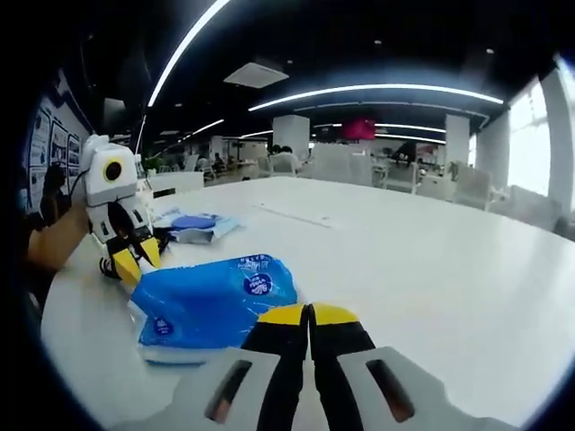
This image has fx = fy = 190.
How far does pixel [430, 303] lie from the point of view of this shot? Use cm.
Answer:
Close to 16 cm.
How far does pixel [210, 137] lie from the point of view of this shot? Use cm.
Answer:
Close to 476 cm.
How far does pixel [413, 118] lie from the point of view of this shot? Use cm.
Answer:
Close to 409 cm.
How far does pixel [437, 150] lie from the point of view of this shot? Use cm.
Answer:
Close to 414 cm.
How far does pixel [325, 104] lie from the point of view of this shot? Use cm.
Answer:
Close to 455 cm.
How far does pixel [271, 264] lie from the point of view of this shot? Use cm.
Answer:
Close to 13 cm.
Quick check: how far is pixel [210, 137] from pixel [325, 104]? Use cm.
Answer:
Around 342 cm, point to point.
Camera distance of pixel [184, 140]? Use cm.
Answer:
I'd say 456 cm.
